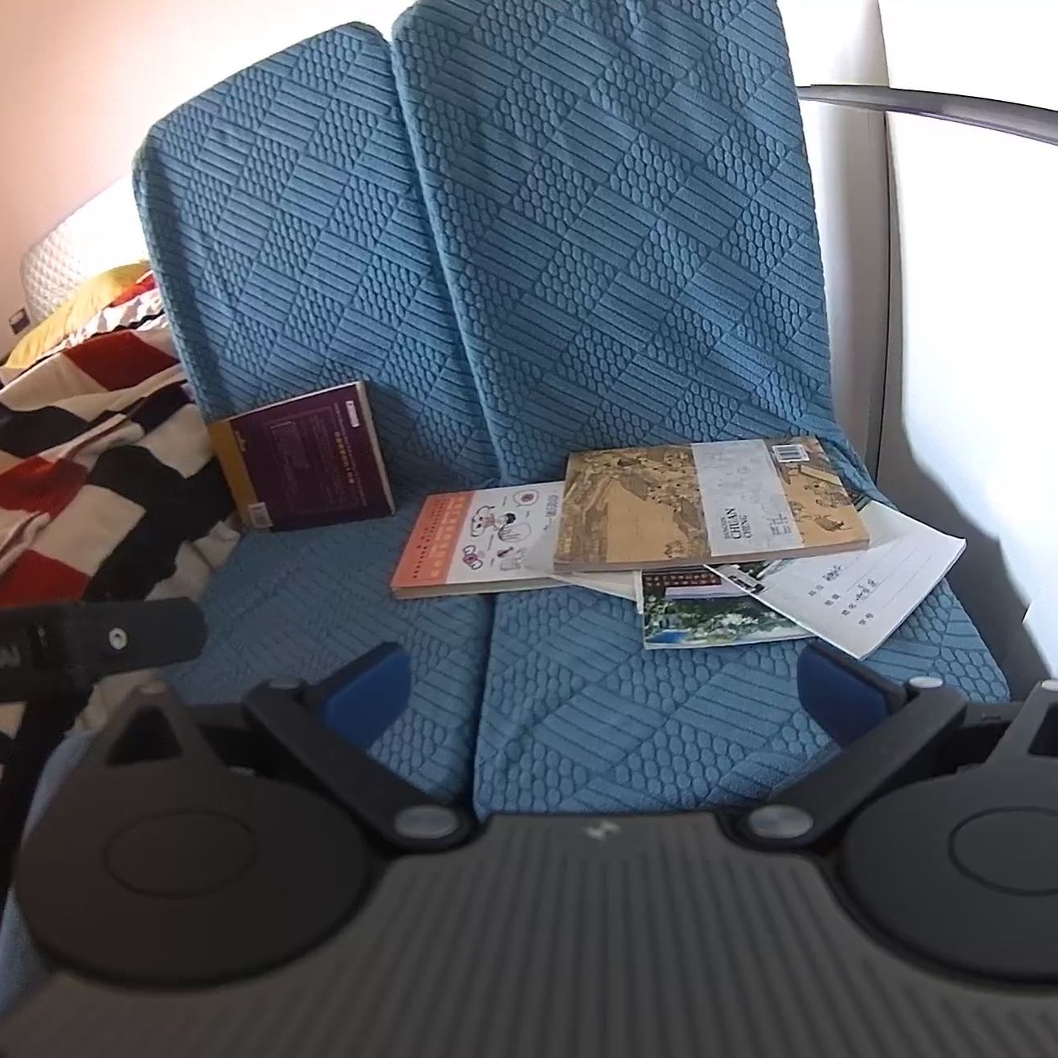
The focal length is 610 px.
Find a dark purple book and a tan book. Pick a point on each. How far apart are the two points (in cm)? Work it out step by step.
Dark purple book: pixel (303, 461), depth ≈ 61.2 cm
Tan book: pixel (719, 501), depth ≈ 51.3 cm
Gap in the image plane ≈ 43.6 cm
Depth gap = 61.2 - 51.3 = 9.9 cm
Total distance = sqrt(gap in the image plane^2 + depth gap^2) = sqrt(43.6^2 + 9.9^2) = 44.7 cm
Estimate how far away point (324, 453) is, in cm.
60.8
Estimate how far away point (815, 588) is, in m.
0.425
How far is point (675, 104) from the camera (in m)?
0.450
